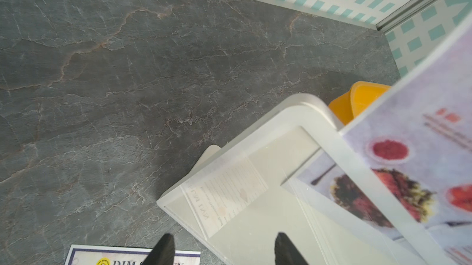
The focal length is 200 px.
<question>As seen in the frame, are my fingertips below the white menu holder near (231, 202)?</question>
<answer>Yes</answer>
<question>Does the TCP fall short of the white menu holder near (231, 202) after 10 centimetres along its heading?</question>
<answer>No</answer>
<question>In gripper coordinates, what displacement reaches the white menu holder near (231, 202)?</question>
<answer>0.7 centimetres to the right; 3.2 centimetres down; 5.7 centimetres forward</answer>
